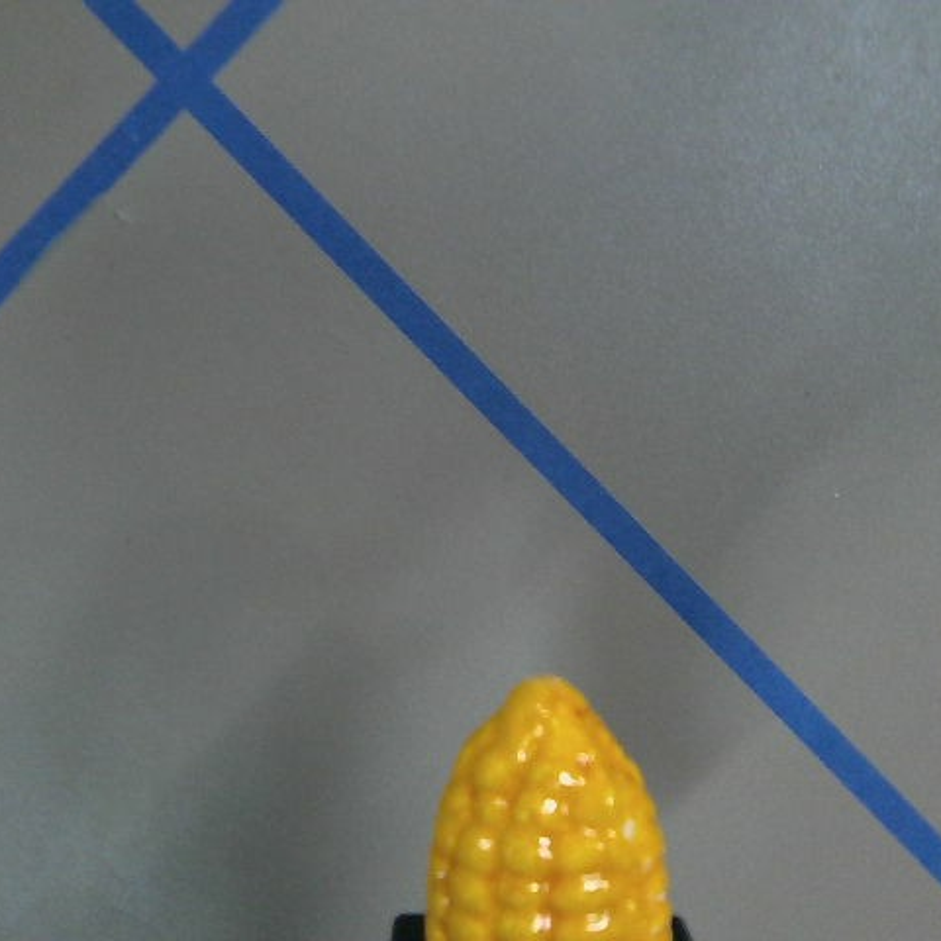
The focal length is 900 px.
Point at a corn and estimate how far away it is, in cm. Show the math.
Position in the image: (547, 841)
Opposite edges: (440, 808), (653, 808)
Apparent size = 653 - 440 = 213 px
Physical size: about 3.8 cm
Depth = focal length * physical size / apparent size = 900 * 3.8 / 213 = 16.1 cm
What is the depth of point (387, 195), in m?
0.243
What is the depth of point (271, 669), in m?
0.261
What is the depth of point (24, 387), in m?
0.251
